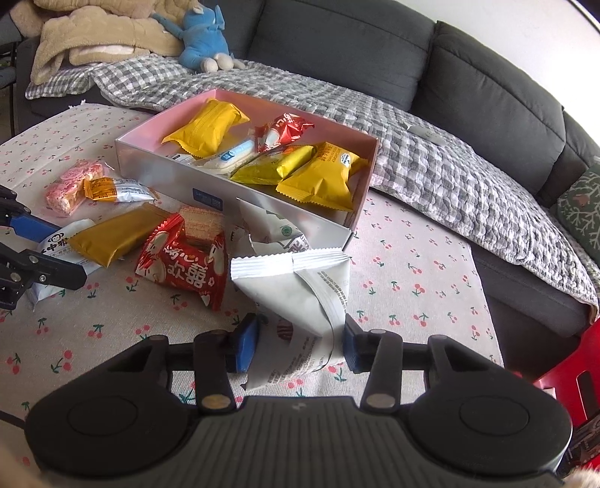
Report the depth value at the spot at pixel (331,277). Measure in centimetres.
about 13.0 cm
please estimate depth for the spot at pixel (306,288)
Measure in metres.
about 0.124 m
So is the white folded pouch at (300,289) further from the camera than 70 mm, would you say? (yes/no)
yes
